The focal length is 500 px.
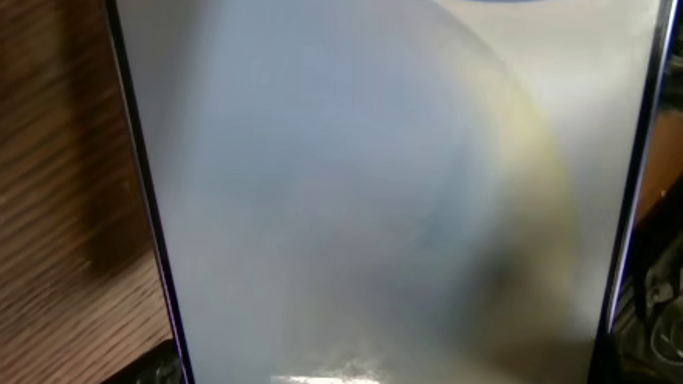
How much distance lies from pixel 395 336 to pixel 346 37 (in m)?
0.049

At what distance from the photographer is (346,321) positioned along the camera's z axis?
8.5cm

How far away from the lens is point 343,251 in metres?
0.080

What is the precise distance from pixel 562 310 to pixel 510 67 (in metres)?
0.040

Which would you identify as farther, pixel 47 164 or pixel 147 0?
pixel 47 164

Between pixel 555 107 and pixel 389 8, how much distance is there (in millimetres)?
27

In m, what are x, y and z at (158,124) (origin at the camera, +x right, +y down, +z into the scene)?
(-0.025, -0.009, 0.072)

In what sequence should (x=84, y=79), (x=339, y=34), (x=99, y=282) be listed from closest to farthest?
(x=339, y=34) → (x=84, y=79) → (x=99, y=282)

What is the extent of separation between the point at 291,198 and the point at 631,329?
347 mm

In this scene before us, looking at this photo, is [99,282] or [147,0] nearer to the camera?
[147,0]

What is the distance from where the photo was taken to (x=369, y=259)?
0.081 m

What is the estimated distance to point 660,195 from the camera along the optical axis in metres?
0.339

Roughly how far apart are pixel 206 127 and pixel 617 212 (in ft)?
0.205

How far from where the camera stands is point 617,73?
64 mm

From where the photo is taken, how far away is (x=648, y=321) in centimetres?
33.7

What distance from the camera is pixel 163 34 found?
6.8 cm

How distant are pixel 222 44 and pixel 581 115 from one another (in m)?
0.050

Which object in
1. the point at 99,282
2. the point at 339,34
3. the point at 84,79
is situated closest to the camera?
the point at 339,34

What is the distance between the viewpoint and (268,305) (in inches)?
3.30

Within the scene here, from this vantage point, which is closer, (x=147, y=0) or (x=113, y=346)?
(x=147, y=0)

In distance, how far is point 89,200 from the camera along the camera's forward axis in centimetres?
14.2

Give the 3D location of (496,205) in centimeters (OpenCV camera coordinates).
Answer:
(2.3, 0.2, 7.4)

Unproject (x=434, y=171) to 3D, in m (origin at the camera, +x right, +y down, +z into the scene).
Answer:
(0.014, -0.003, 0.072)
